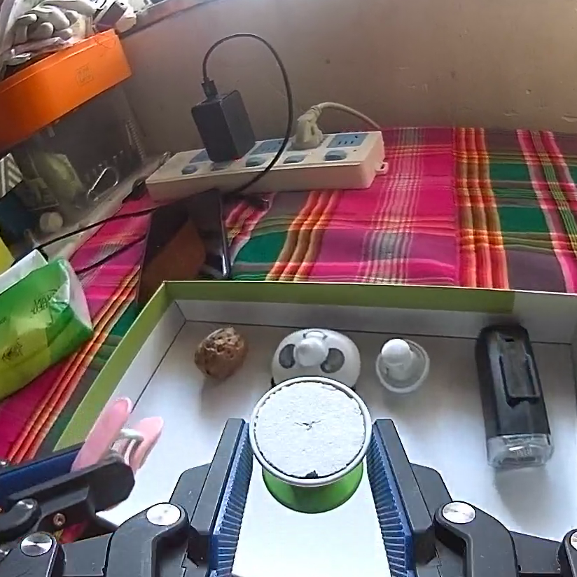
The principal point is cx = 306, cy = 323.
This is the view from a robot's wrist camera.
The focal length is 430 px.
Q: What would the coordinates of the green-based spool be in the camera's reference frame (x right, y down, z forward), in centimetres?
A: (0.2, 3.4, 11.1)
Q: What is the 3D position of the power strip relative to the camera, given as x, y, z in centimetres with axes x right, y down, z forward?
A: (-2.3, -13.5, 37.4)
